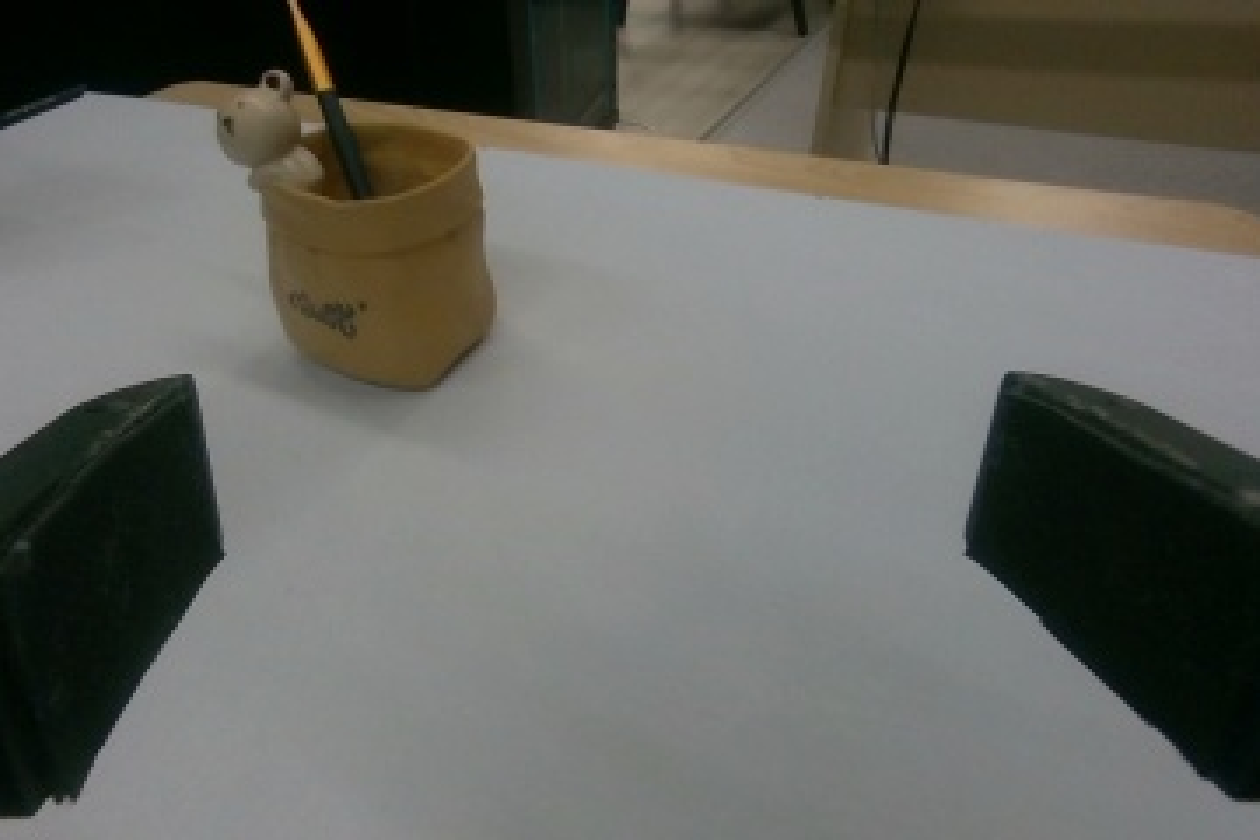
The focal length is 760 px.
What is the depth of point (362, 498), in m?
0.246
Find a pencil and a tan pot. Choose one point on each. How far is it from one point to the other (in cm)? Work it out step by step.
Pencil: pixel (341, 131), depth: about 28.1 cm
Tan pot: pixel (383, 281), depth: about 25.6 cm
Offset in the image plane: about 6.4 cm
Depth offset = 28.1 - 25.6 = 2.5 cm
Straight-line distance = sqrt(offset in the image plane^2 + depth offset^2) = sqrt(6.4^2 + 2.5^2) = 6.9 cm
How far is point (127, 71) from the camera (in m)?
1.334
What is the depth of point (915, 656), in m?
0.189
